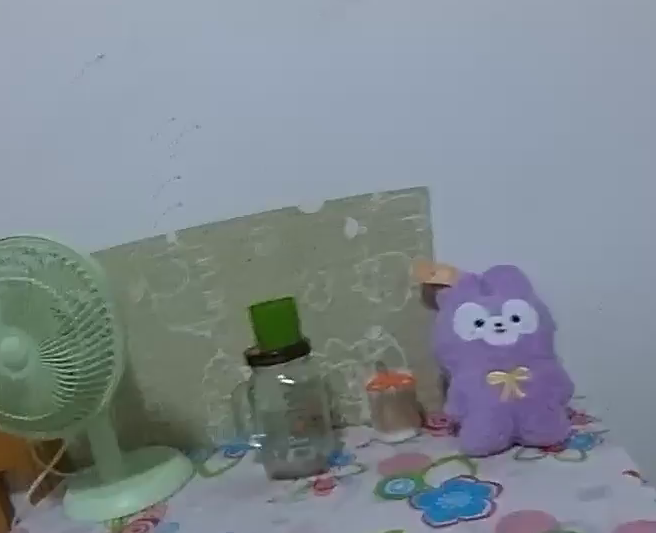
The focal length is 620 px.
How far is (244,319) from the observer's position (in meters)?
0.78

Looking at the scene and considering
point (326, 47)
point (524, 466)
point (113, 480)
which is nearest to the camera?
point (524, 466)

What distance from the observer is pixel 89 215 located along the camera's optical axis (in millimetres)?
787

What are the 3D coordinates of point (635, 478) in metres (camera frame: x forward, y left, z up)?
(0.483, -0.278, -0.184)

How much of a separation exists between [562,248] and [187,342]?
1.597 feet

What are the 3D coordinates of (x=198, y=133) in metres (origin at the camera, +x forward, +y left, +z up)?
(0.760, 0.165, 0.173)

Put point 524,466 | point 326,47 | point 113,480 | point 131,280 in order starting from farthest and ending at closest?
point 131,280 > point 326,47 > point 113,480 > point 524,466

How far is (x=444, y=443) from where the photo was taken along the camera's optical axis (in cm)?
65.3

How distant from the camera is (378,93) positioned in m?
0.73

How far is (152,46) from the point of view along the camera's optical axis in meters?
0.76

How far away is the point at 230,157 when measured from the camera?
2.487 ft

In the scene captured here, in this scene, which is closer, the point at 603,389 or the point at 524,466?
the point at 524,466

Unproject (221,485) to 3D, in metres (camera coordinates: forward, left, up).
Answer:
(0.657, 0.125, -0.239)

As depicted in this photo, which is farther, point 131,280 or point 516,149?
point 131,280

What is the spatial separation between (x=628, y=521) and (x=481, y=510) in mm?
129

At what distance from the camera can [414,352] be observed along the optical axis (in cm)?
75.4

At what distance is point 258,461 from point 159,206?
0.34m

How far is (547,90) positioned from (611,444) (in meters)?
0.43

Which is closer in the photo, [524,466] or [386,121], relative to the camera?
[524,466]

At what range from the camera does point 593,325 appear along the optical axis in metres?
0.72

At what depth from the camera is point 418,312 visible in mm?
750

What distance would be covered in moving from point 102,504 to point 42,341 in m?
0.21

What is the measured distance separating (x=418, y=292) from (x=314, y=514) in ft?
1.02
